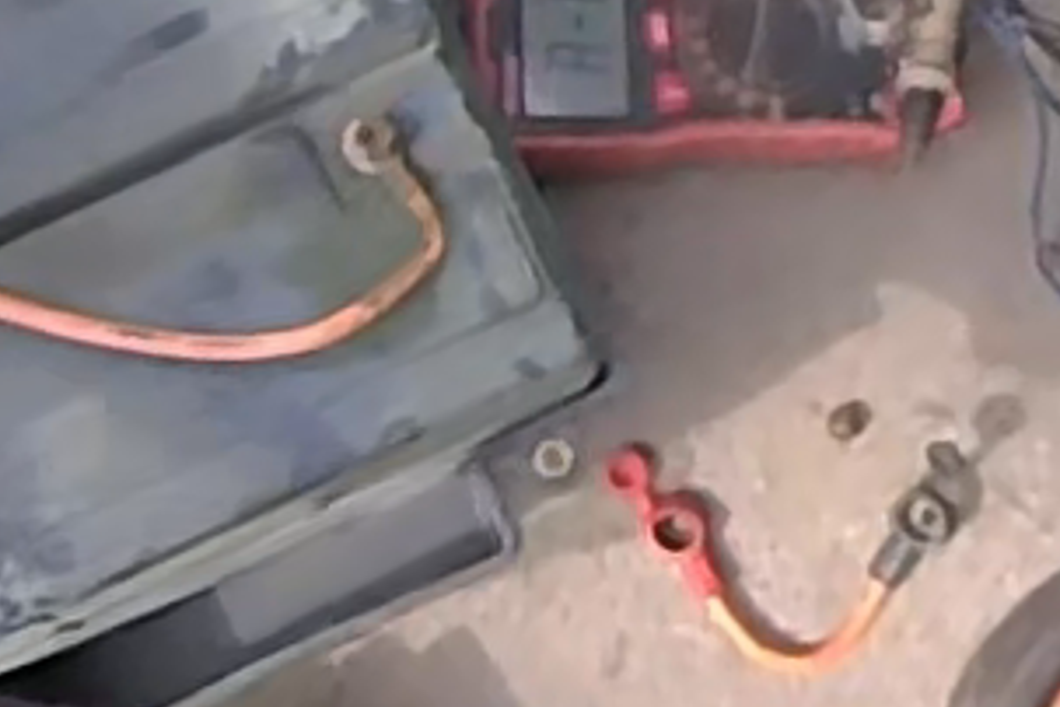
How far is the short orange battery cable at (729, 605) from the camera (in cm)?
55.2
